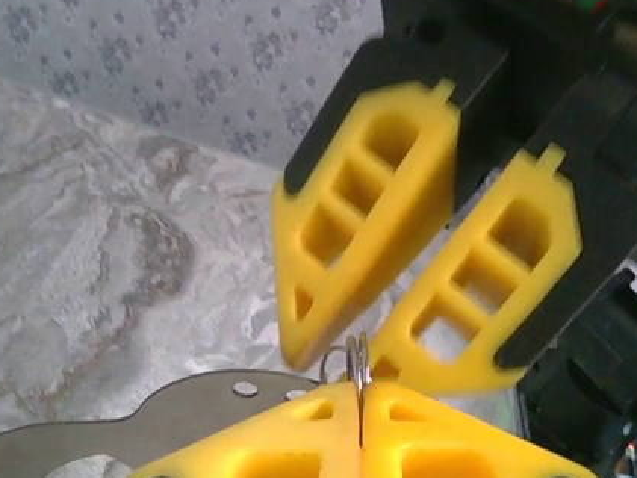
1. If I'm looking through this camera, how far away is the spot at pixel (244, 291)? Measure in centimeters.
50.9 cm.
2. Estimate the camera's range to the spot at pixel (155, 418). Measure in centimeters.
40.0 cm.
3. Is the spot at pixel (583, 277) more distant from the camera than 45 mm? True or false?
True.
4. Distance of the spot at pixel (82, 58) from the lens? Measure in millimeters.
714 mm.
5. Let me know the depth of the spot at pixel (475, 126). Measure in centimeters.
12.4 cm.
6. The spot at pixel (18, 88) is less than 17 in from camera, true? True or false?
False.
